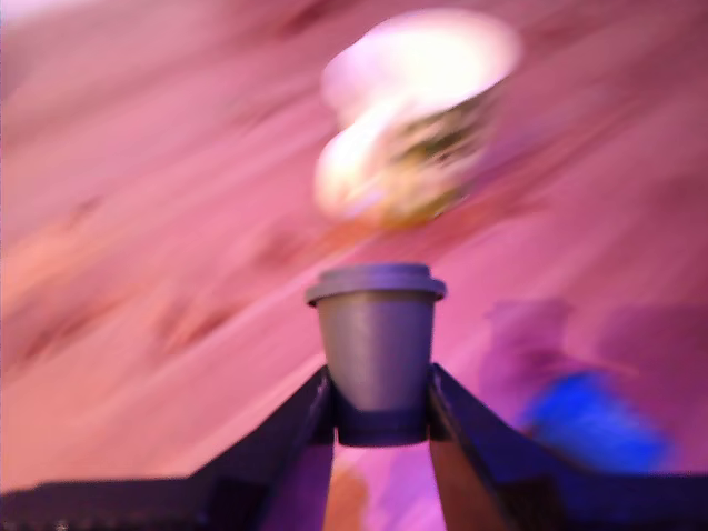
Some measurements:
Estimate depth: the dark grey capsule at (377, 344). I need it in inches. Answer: 4.2 in
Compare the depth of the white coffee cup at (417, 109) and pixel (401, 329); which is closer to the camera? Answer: Pixel (401, 329)
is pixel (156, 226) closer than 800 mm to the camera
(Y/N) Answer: Y
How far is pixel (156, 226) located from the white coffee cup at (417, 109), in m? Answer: 0.177 m
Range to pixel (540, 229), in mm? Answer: 292 mm
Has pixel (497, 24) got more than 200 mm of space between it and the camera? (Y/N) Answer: Y
